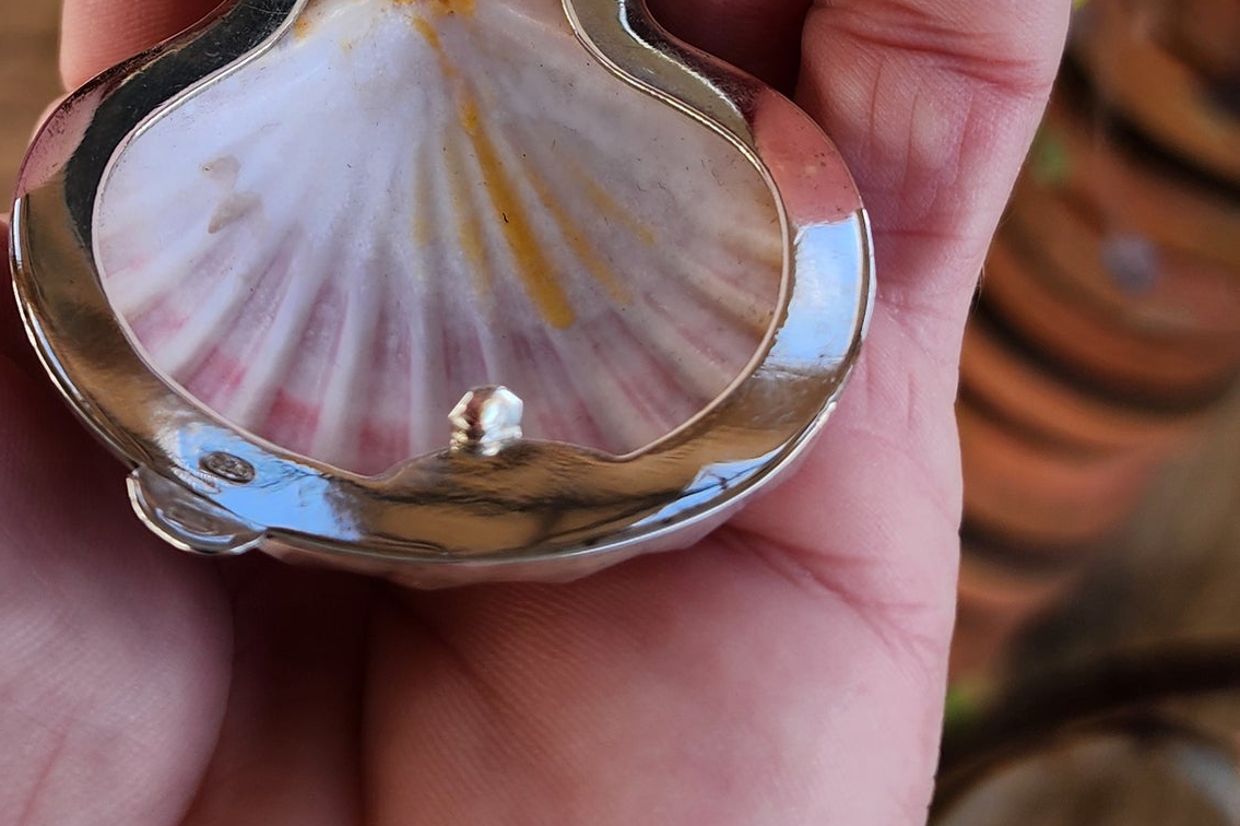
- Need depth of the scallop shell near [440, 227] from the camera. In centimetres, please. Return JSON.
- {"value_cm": 20.3}
